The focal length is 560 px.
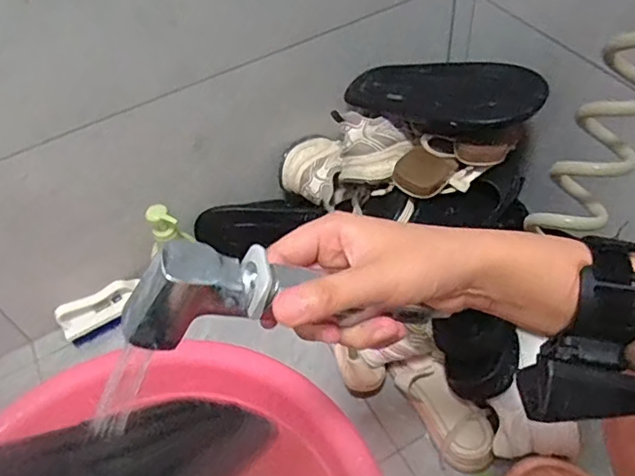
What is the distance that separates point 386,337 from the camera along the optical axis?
29.6 centimetres

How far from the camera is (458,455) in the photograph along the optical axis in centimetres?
70.4

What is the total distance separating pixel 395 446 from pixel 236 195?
44.5 cm

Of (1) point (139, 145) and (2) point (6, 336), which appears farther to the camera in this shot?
(2) point (6, 336)

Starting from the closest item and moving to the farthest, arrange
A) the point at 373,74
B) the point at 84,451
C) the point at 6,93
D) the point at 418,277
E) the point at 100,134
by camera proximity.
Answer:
1. the point at 418,277
2. the point at 84,451
3. the point at 6,93
4. the point at 100,134
5. the point at 373,74

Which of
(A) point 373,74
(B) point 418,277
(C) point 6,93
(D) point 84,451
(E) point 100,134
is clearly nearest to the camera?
(B) point 418,277

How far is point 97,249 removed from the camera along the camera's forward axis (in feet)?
2.737

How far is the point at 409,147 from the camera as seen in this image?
2.678 ft

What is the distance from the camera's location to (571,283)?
291 mm

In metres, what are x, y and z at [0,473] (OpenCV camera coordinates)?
(-0.156, 0.116, 0.275)

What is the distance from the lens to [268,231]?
89.4 cm

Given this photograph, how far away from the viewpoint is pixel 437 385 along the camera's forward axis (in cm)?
75.5

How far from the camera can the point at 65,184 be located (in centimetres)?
73.3

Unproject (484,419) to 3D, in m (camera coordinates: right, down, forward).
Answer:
(0.215, 0.234, 0.719)

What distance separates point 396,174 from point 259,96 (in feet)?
0.747

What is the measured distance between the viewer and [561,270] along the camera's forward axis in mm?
293

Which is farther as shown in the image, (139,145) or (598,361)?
(139,145)

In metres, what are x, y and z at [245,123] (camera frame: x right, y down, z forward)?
(-0.107, -0.170, 0.824)

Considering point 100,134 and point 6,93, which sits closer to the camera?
point 6,93

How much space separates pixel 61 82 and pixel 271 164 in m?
0.339

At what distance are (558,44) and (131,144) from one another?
57.1 centimetres

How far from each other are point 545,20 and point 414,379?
1.666 ft

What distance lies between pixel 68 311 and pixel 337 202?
1.475 feet
